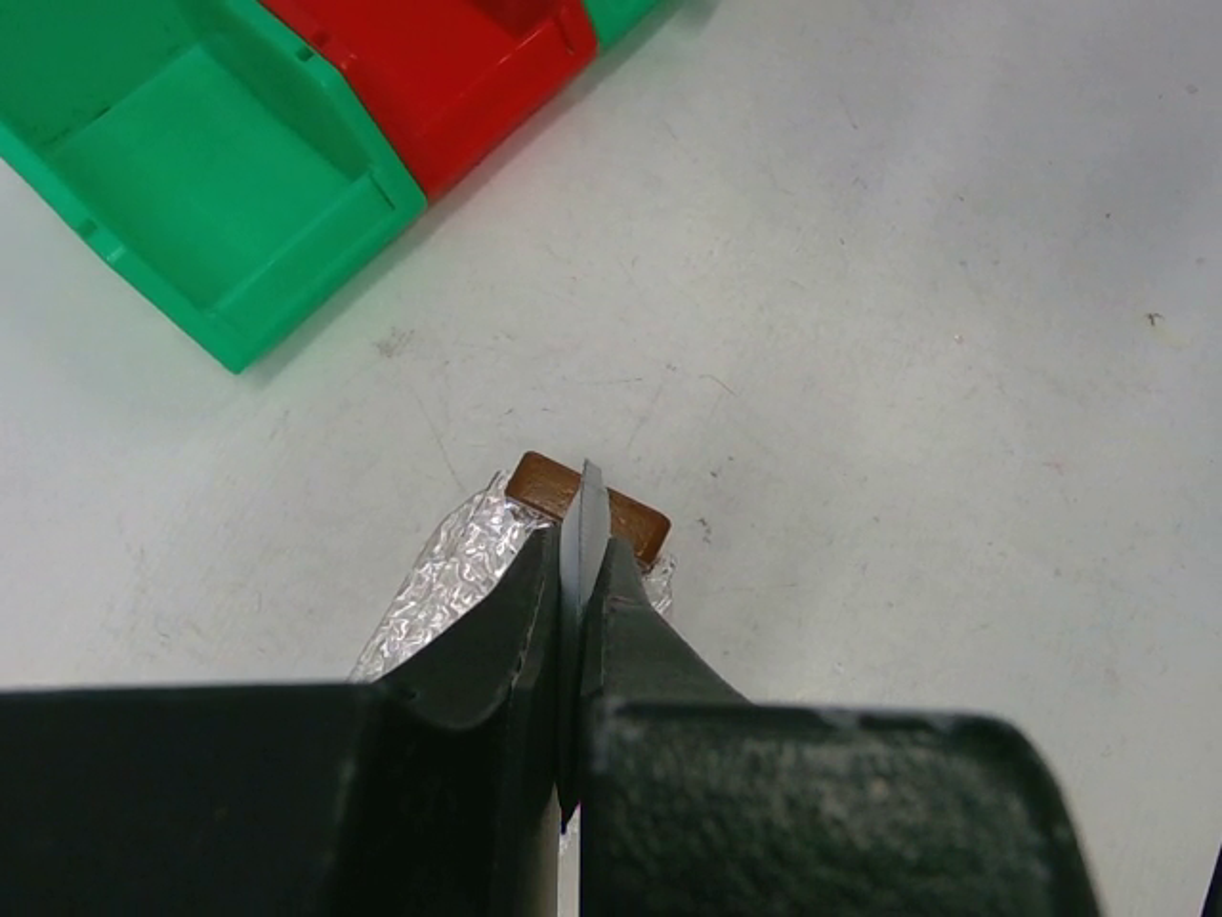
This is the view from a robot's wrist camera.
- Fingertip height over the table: 20 cm
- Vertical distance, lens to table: 35 cm
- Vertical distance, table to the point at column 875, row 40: 0 cm
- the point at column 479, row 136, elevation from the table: 3 cm
